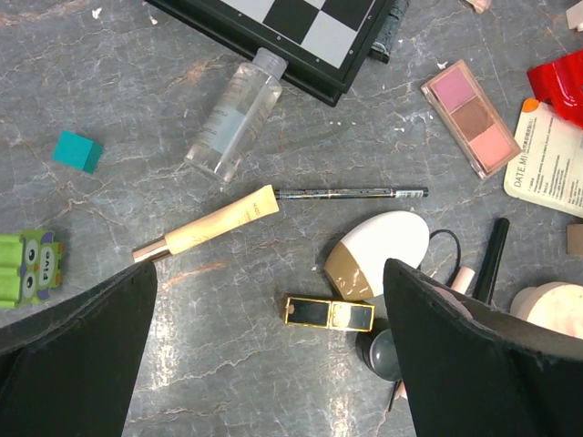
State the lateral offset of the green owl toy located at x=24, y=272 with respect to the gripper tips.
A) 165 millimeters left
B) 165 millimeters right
A
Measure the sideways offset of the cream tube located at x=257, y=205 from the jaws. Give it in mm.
10 millimeters left
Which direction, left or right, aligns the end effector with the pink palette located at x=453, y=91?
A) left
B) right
B
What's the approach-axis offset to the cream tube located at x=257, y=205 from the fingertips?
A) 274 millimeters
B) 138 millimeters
B
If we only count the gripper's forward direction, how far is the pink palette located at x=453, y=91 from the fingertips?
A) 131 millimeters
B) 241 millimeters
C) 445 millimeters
B
